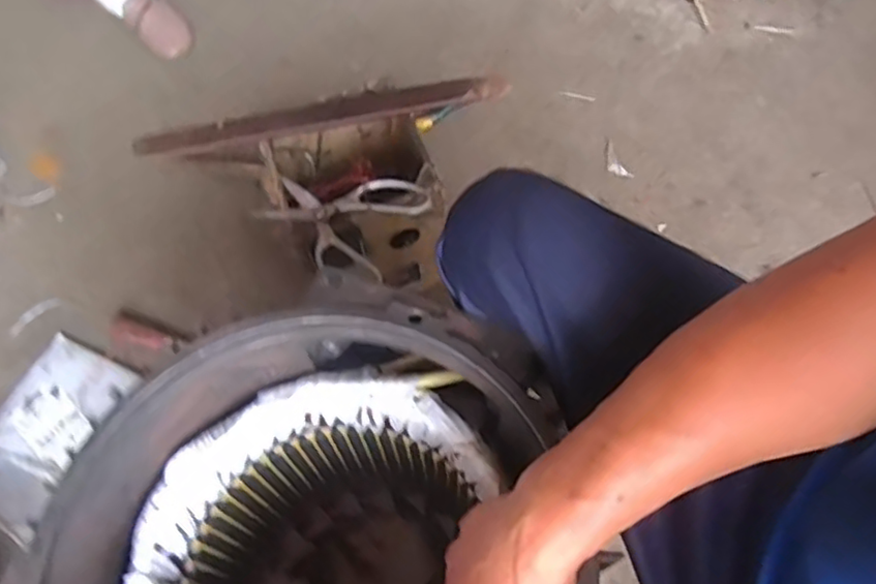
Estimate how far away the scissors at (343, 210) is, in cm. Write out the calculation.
Edge pixels: (275, 181), (429, 212)
Physical size parallel to the image plane: about 17.8 cm
Apparent size = sqrt((429 - 275)^2 + (212 - 181)^2) = 157 px
Focal length: about 660 px
Distance from the camera = focal length * physical size / apparent size = 660 * 17.8 / 157 = 74.8 cm
